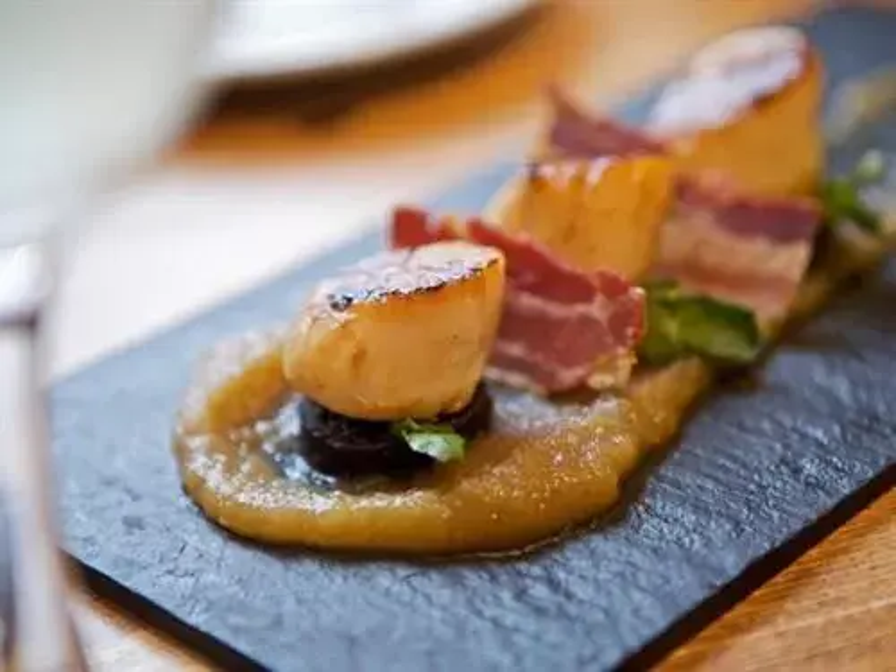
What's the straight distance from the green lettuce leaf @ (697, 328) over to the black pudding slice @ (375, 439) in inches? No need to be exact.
3 in
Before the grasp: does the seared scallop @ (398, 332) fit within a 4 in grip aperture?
yes
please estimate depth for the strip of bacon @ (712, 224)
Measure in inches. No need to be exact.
22 in
